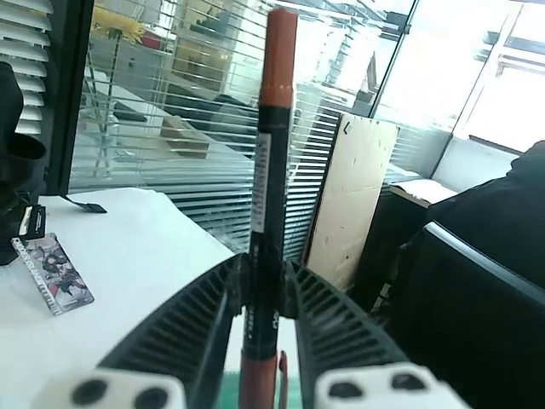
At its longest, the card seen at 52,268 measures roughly 3.6 inches.
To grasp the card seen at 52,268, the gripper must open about 1.7 inches.
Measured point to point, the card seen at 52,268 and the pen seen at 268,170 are 15.9 inches apart.
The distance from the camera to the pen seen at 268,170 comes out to 4.9 inches.
